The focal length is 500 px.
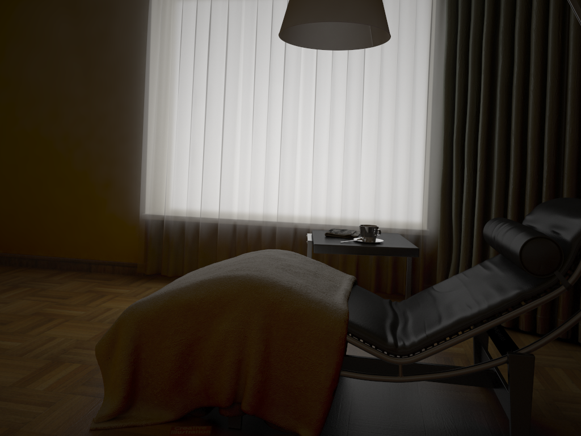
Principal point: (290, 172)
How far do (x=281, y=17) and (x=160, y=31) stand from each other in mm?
892

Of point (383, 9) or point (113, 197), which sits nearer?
point (383, 9)

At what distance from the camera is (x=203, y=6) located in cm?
364

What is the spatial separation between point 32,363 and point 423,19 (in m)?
2.99

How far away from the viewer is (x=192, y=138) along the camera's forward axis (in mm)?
3622

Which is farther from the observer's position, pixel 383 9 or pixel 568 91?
pixel 568 91

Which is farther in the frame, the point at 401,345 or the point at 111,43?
the point at 111,43

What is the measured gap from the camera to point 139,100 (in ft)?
12.5

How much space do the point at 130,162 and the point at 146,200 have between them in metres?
0.34

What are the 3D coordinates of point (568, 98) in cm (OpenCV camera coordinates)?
(146, -39, 262)

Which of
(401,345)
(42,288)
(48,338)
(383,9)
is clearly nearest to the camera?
(401,345)

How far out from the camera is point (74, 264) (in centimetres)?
391

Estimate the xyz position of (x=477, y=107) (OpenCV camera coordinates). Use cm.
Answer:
(114, -40, 305)

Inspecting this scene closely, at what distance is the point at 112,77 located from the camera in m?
3.85

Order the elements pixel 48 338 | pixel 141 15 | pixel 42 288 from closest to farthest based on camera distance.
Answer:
pixel 48 338 < pixel 42 288 < pixel 141 15

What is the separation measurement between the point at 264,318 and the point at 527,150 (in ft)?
6.22

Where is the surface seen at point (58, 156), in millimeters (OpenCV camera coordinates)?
(-1819, -129, 3934)

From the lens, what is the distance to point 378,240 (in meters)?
2.54

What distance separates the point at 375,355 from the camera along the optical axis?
1616mm

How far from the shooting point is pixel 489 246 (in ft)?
9.78

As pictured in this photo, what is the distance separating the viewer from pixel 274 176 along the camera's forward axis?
3559mm

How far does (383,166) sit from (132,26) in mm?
2157

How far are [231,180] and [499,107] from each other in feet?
5.97
